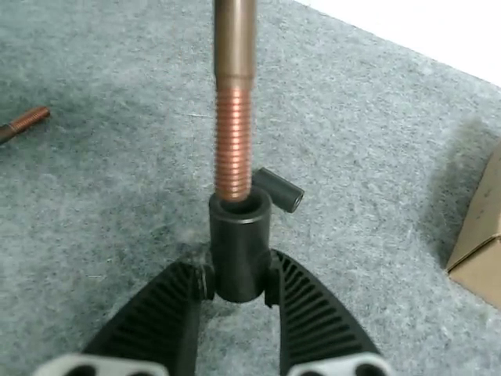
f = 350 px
The upright black sleeve @ (239, 247) measures 1.8cm across.
When the loose black sleeve @ (281, 189) and the upright black sleeve @ (239, 247) are compared by camera distance, the farther is the loose black sleeve.
The straight-line distance between the loose black sleeve @ (281, 189) and the upright black sleeve @ (239, 247) is 13.4cm.
